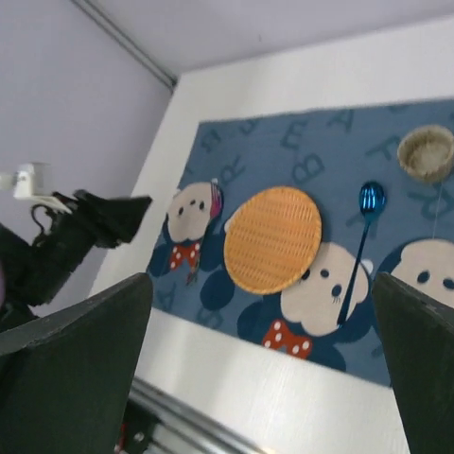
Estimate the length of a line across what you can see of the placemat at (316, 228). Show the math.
Physical span ≈ 40.9 cm
Edge pixels: (298, 357), (333, 109)
Span in the image = √((333 - 298)² + (357 - 109)²) = 250 px
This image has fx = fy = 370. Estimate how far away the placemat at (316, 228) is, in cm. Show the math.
Depth = focal length · physical span / span in the image = 370 · 40.9 / 250 = 60.5 cm
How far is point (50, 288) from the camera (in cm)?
47.9
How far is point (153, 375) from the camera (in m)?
0.638
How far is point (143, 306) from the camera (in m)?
0.139
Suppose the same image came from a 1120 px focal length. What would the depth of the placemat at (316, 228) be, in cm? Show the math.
Depth = focal length · physical span / span in the image = 1120 · 40.9 / 250 = 183.2 cm
